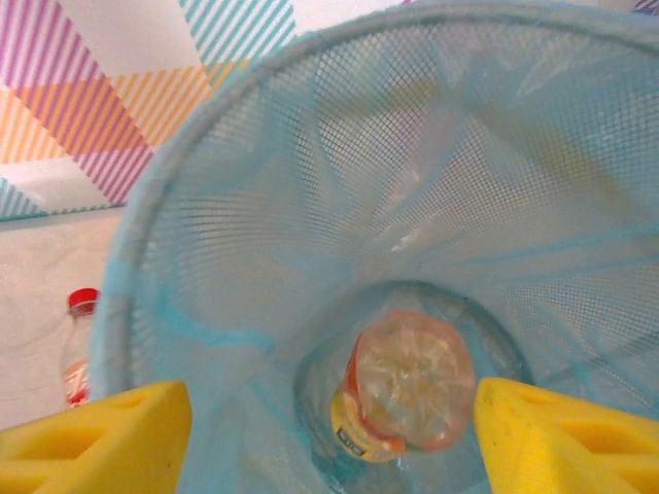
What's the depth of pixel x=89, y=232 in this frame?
48.3 centimetres

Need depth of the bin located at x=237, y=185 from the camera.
17.9 centimetres

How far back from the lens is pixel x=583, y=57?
18.5 centimetres

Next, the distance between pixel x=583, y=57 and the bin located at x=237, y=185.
16.9 centimetres

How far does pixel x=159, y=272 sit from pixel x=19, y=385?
38.0 centimetres

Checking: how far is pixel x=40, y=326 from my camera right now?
42.8 centimetres

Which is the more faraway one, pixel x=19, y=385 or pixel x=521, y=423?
pixel x=19, y=385

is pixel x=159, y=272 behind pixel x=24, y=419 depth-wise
nope

